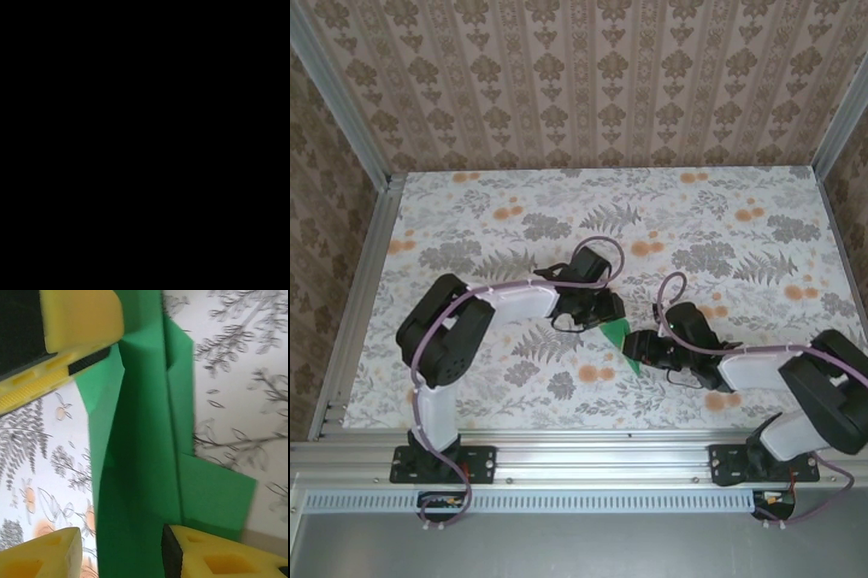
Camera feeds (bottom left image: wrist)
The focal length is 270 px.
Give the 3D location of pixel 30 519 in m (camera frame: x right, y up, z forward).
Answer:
(-0.079, -0.060, 0.182)

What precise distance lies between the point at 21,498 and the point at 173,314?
0.532 ft

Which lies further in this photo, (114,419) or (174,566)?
(114,419)

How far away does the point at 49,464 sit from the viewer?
165mm

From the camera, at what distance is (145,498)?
110mm

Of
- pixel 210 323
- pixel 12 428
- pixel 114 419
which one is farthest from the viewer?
pixel 12 428

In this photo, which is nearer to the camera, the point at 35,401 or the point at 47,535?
the point at 47,535

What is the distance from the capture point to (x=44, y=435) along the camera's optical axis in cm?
16.9

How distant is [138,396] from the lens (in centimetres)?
11.3

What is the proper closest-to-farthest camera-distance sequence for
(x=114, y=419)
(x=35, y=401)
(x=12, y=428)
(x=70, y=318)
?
(x=70, y=318) < (x=114, y=419) < (x=35, y=401) < (x=12, y=428)

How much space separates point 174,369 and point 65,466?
0.09 metres

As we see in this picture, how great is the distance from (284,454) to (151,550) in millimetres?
60

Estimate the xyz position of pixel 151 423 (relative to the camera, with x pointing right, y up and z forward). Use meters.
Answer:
(0.003, 0.004, 0.109)

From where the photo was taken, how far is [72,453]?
0.15m

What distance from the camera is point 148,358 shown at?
11.0cm

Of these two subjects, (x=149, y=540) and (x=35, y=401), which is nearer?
(x=149, y=540)

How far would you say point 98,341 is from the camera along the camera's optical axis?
0.269 ft

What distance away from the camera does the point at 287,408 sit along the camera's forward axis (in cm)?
8.1

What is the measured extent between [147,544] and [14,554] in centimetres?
5.5

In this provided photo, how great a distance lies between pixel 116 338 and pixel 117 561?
0.09 meters

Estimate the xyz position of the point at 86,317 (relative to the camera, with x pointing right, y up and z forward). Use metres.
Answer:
(-0.017, 0.033, 0.077)

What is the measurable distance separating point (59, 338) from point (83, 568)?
123 mm

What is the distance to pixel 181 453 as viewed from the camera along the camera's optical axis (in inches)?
4.03
